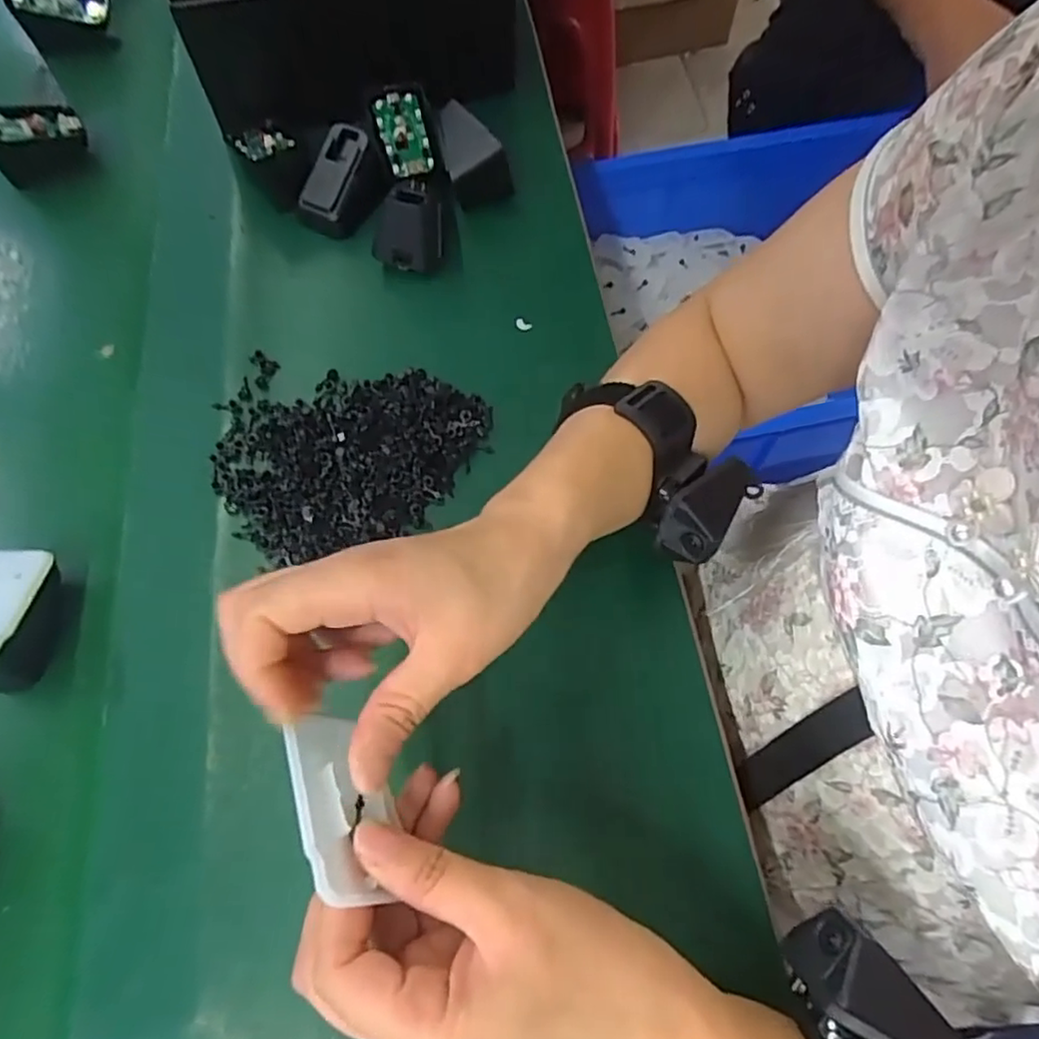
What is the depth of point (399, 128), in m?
0.45
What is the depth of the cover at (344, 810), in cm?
22.0
